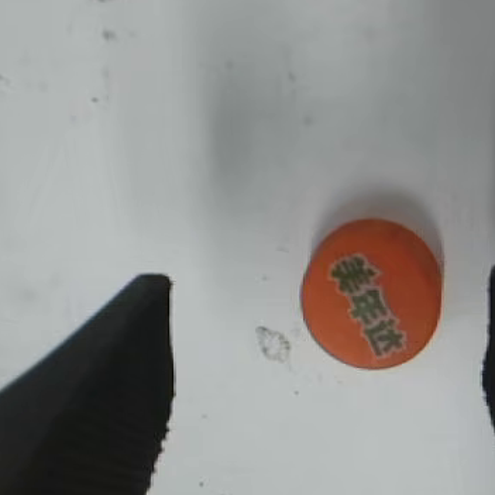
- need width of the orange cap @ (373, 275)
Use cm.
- Something like 2.8cm.
